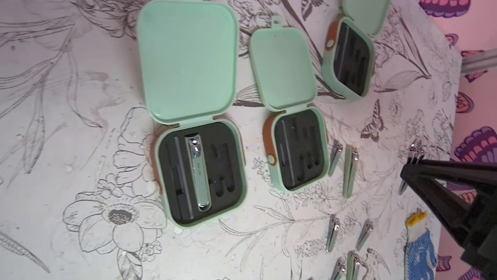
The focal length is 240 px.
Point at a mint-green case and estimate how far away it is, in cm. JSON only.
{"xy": [187, 32], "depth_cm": 23.2}
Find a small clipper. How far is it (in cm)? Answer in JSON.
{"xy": [338, 270], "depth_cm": 42.0}
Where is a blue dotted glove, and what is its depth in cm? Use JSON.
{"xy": [420, 254], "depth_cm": 55.4}
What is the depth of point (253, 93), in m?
0.33
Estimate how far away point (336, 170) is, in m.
0.42
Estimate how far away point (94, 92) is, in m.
0.24
